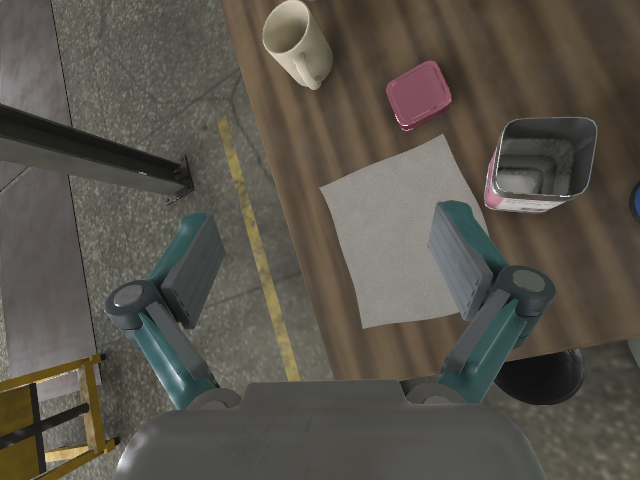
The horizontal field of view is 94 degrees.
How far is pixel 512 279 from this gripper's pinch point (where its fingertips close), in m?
0.075

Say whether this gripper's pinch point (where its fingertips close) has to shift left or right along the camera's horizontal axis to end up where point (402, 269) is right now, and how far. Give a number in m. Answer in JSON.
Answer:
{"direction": "right", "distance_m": 0.119}

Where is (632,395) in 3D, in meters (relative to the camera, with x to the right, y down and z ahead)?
(1.001, 0.498, 0.950)

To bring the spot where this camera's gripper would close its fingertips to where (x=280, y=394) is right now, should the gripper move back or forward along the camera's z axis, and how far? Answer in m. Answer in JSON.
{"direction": "back", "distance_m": 0.077}

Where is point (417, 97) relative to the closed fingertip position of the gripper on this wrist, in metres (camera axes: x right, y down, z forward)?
(0.137, -0.197, 0.286)

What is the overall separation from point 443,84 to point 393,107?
70 mm

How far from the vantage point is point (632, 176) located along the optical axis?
33.7cm

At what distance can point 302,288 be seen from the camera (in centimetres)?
145.1

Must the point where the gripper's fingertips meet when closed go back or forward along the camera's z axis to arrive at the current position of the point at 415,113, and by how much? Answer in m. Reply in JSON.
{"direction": "forward", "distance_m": 0.286}

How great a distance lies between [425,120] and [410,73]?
7.2 cm

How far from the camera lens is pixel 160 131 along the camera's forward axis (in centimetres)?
192.6

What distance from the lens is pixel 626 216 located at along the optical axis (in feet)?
1.107

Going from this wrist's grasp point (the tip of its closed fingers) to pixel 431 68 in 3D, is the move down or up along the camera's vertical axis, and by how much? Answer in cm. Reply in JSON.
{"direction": "up", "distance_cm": 23.5}

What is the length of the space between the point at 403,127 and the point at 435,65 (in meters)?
0.090

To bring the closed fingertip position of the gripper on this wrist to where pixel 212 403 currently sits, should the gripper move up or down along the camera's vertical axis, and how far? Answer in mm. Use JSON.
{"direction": "down", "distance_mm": 41}

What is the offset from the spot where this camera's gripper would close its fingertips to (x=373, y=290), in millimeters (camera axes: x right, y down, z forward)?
(79, 82, 315)

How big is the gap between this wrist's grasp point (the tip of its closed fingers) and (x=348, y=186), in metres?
0.351

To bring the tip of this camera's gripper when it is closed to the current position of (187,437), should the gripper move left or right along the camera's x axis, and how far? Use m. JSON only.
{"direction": "left", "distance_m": 0.024}

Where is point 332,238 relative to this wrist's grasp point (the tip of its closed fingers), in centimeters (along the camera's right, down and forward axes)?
(1.8, 0.3, 34.7)

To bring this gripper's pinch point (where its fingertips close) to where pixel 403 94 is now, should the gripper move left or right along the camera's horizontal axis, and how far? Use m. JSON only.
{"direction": "right", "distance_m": 0.119}
